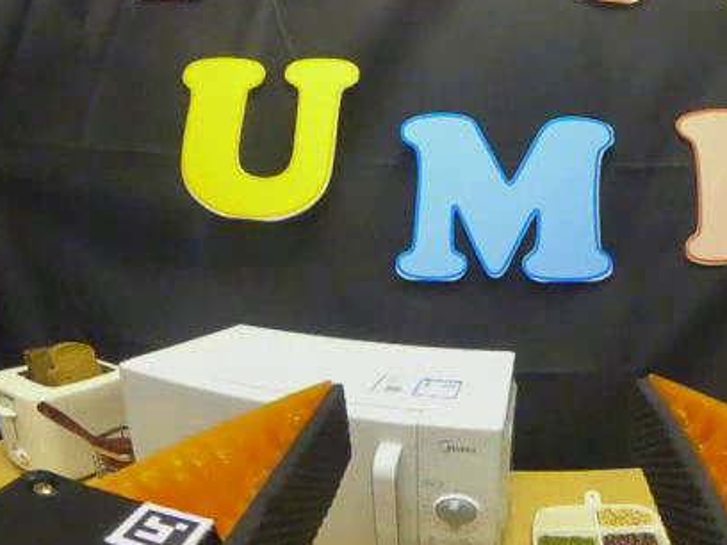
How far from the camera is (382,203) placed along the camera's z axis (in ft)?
2.996

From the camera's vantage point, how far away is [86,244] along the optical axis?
1022 mm

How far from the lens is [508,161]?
86.4 centimetres

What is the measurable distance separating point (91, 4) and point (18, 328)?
76.5cm

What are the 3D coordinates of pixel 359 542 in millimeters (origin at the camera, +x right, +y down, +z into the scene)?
(-22, 325, 547)

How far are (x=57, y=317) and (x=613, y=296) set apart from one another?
1.029m

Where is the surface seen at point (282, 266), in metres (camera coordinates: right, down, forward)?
(-0.136, -0.008, 0.955)

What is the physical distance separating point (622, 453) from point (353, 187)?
680 millimetres

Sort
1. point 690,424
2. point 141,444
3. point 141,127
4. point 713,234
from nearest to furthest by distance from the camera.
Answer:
1. point 690,424
2. point 141,444
3. point 713,234
4. point 141,127

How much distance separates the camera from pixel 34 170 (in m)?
1.028

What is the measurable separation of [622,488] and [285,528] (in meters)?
0.746

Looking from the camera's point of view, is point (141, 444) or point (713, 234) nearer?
point (141, 444)

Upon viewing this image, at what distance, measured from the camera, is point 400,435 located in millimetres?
501

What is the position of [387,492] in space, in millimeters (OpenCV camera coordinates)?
(11, 232, 496)

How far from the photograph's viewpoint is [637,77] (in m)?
0.804

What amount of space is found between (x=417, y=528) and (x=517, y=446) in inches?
17.09

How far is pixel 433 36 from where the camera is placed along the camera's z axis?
87.6 centimetres

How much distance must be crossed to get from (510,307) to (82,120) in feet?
2.916

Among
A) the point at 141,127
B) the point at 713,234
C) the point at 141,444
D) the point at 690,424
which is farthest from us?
the point at 141,127

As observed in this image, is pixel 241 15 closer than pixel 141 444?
No

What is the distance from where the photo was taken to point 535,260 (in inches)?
34.10

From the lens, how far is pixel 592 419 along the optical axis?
868 millimetres
